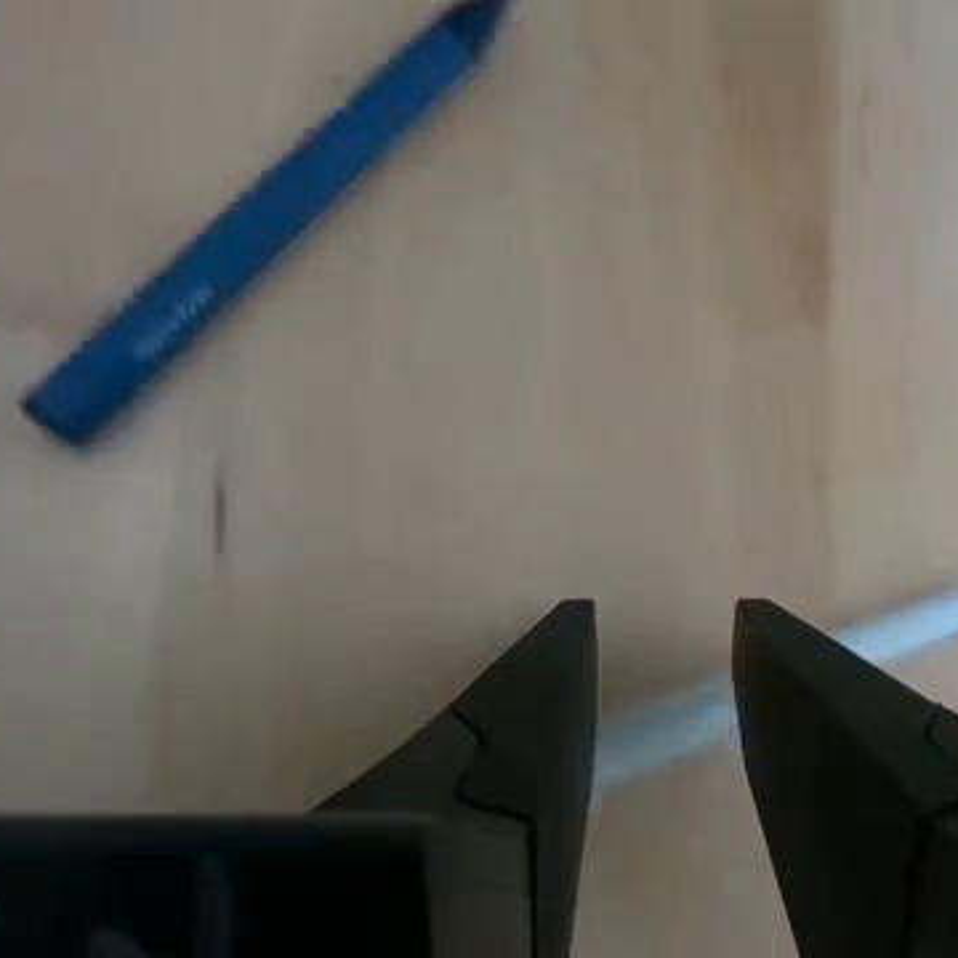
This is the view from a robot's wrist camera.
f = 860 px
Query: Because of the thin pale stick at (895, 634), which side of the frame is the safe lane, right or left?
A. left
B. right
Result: A.
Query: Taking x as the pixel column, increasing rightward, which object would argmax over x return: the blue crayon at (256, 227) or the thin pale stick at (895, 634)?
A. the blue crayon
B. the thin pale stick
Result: B.
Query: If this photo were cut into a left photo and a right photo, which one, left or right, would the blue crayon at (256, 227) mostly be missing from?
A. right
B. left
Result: A.
